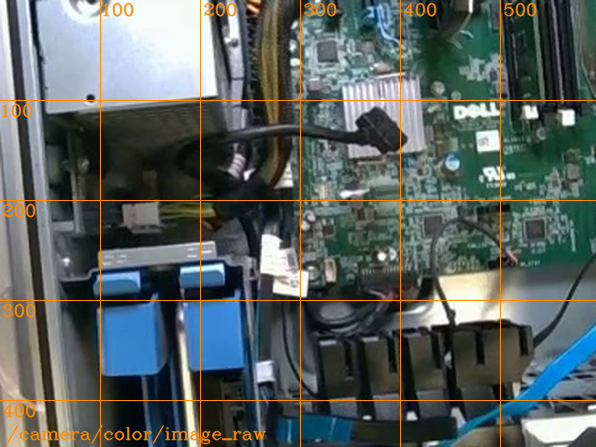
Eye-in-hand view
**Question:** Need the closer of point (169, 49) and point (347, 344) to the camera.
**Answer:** point (169, 49)

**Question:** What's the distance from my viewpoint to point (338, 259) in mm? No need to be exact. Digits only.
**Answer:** 378

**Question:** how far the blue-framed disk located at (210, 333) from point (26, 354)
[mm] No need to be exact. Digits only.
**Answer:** 214

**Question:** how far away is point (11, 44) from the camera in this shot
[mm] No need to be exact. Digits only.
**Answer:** 220

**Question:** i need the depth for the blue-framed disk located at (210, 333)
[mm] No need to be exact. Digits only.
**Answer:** 235

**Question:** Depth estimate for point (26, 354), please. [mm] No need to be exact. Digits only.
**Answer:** 390

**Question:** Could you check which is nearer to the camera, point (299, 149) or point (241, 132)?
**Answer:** point (241, 132)

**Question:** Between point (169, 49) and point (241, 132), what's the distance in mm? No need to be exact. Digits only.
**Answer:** 71

